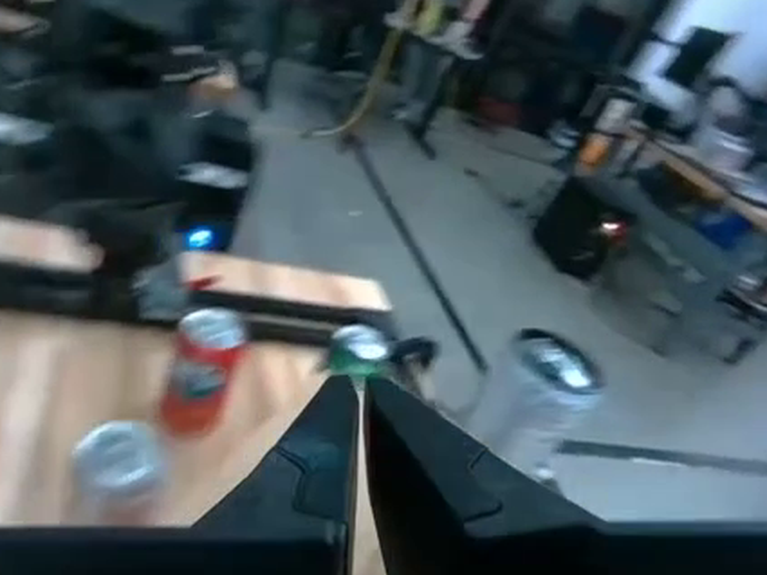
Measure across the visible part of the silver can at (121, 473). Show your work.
True span: about 5.8 cm
Endpoints: (74, 473), (165, 473)
Span in the image = 165 - 74 = 91 px
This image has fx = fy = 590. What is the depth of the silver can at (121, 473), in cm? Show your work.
Depth = focal length * true span / span in the image = 590 * 5.8 / 91 = 37.6 cm
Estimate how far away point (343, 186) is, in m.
3.577
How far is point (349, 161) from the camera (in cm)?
396.1
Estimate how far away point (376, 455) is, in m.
0.093
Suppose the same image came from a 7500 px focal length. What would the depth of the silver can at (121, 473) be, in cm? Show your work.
Depth = focal length * true span / span in the image = 7500 * 5.8 / 91 = 478.0 cm
